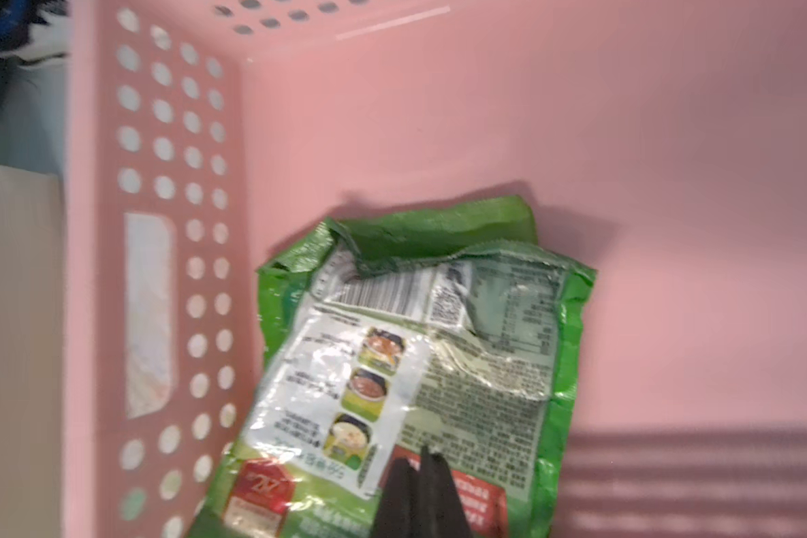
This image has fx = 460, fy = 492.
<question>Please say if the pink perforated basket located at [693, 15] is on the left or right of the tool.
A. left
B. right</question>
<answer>B. right</answer>
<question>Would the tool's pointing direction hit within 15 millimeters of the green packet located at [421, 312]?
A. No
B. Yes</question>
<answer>A. No</answer>
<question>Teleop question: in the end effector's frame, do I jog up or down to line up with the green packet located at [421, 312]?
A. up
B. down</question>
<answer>B. down</answer>
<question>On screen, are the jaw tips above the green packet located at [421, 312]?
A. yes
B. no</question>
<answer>B. no</answer>
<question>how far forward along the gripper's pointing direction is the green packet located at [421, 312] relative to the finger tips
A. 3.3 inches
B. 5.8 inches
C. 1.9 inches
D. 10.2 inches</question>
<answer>A. 3.3 inches</answer>
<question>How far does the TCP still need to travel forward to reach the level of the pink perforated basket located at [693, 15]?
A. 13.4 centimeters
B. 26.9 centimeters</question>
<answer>A. 13.4 centimeters</answer>
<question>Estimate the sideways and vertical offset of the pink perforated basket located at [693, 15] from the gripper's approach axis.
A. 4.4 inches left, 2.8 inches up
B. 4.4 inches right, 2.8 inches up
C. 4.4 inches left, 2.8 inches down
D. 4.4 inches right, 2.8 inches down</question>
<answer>B. 4.4 inches right, 2.8 inches up</answer>
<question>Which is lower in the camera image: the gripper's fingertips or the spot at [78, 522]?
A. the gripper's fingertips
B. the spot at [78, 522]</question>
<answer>B. the spot at [78, 522]</answer>
